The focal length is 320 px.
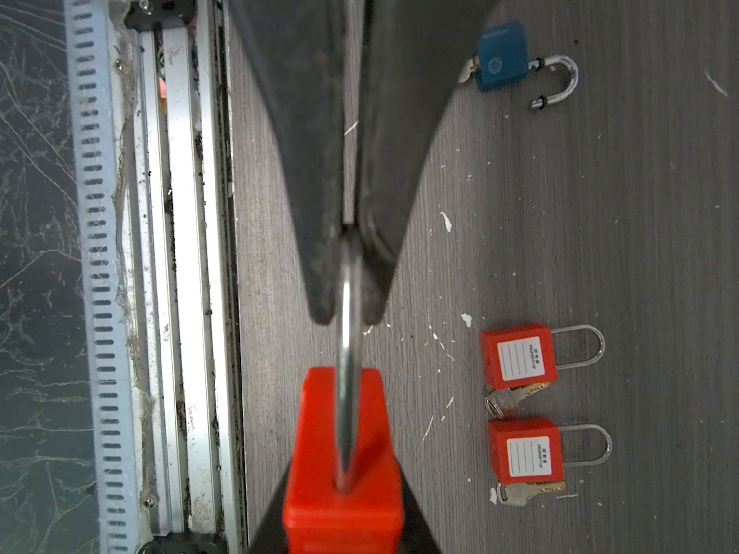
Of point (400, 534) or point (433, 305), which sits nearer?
point (400, 534)

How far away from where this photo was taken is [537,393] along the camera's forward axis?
0.270 metres

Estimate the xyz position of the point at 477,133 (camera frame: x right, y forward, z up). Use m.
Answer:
(0.084, 0.267, 0.106)

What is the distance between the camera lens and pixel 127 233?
266mm

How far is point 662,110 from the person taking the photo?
0.266 m

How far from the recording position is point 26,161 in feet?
0.866

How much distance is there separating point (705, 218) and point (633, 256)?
0.056 m

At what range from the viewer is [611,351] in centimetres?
26.9

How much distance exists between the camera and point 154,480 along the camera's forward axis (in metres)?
0.269

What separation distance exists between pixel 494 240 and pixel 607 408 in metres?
0.153

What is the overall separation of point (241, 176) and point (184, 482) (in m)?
0.261

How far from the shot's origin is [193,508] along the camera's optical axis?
272 millimetres

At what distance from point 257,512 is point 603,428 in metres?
0.294

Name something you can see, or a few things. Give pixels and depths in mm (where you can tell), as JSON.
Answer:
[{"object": "blue padlock", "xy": [500, 57], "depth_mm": 252}, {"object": "silver shackle", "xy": [348, 302]}, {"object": "red padlock", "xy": [342, 442]}]

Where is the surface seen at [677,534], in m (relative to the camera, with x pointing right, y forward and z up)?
(0.239, 0.271, -0.188)

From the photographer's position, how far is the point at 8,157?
0.264 meters
